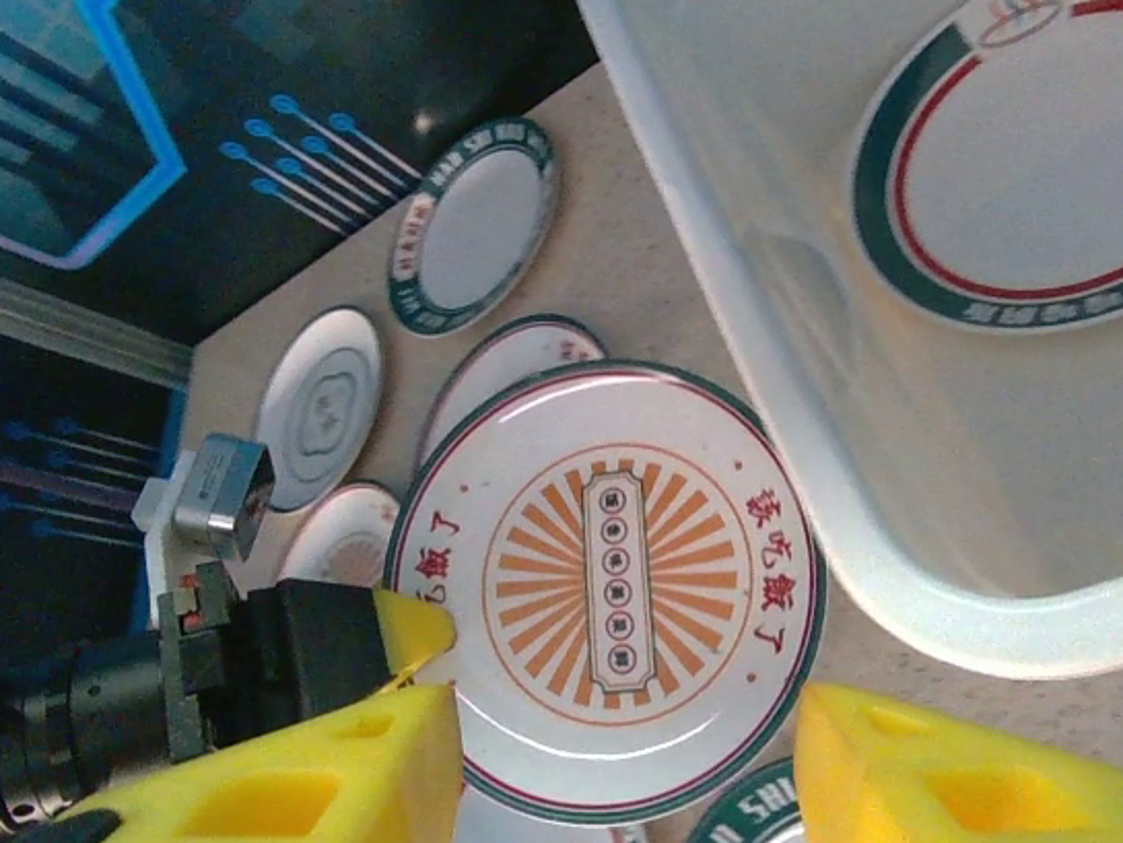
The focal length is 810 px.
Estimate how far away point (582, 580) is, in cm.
32.9
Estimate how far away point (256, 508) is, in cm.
33.9
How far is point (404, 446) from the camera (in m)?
0.591
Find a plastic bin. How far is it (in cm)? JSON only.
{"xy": [1039, 503], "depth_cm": 31.8}
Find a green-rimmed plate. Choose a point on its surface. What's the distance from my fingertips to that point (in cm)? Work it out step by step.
Where the fingertips would meet: at (626, 724), depth ≈ 9.3 cm
Green-rimmed plate: at (477, 219), depth ≈ 61.4 cm
Ahead = object depth - fingertip depth = 61.4 - 9.3 = 52.1 cm
Right of the fingertips ≈ -10.6 cm
Down from the fingertips ≈ -19.1 cm
Distance = √(ahead² + right² + down²) = √(52.1² + (-10.6)² + (-19.1)²) = 56.5 cm
